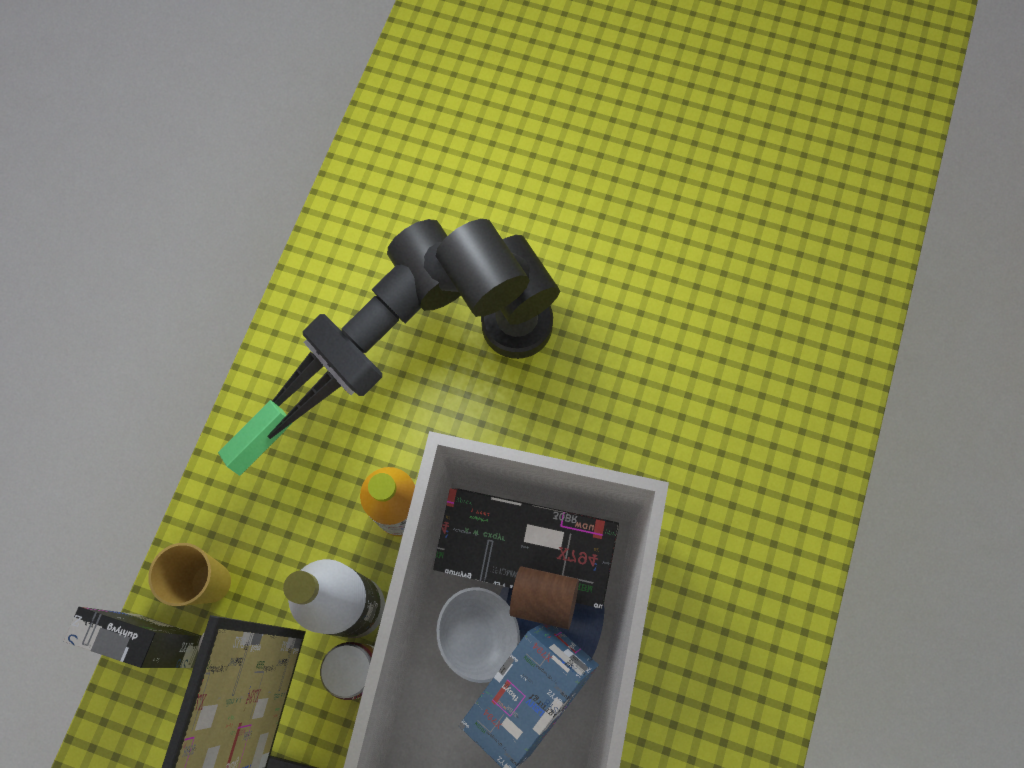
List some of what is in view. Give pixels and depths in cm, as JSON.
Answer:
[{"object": "bowl", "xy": [476, 634], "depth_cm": 102.2}, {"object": "jar", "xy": [346, 669], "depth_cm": 101.8}]

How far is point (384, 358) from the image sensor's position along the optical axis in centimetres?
124.0

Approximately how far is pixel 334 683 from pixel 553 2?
1033 mm

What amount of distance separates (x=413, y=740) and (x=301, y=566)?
0.832 ft

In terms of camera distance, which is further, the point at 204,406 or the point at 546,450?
the point at 204,406

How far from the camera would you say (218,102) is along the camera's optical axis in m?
2.23

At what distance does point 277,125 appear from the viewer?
2214 millimetres

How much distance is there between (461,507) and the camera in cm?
103.9

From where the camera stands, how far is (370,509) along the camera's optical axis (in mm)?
1048

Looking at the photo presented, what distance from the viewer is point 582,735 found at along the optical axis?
1.09 metres

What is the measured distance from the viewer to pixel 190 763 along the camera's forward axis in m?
0.76

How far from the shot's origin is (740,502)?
1.18 m

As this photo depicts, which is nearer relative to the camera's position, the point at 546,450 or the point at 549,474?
the point at 549,474

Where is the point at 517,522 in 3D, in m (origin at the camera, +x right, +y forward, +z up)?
(0.006, 1.027, -0.155)

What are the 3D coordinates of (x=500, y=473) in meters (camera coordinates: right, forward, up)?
(-0.013, 1.054, -0.103)

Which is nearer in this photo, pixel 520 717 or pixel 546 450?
pixel 520 717

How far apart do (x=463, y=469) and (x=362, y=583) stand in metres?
0.18

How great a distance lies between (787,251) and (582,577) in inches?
22.55
